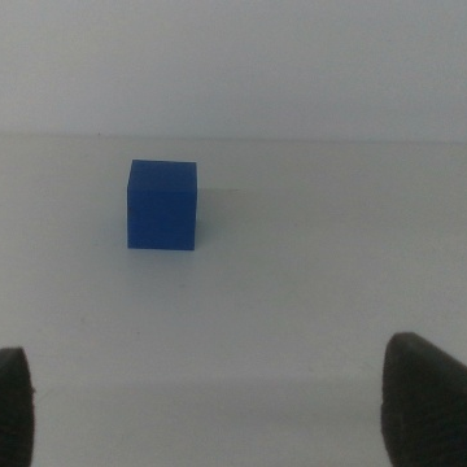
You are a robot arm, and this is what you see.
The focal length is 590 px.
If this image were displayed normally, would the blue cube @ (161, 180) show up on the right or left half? left
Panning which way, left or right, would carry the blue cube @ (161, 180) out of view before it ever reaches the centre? right
